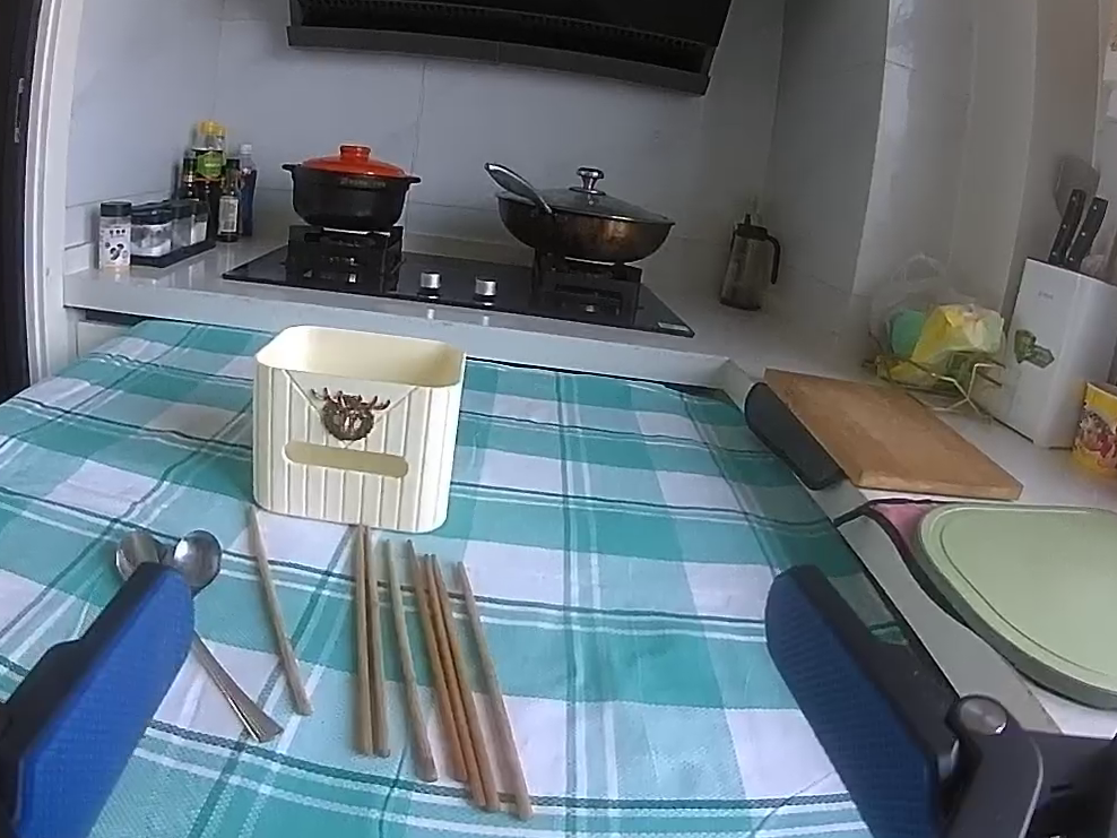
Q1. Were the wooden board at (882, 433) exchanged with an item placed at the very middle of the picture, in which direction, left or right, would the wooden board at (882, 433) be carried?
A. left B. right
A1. A. left

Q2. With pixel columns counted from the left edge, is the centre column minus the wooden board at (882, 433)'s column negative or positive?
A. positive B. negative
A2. B. negative

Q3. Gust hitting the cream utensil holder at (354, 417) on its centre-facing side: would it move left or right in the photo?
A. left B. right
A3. A. left

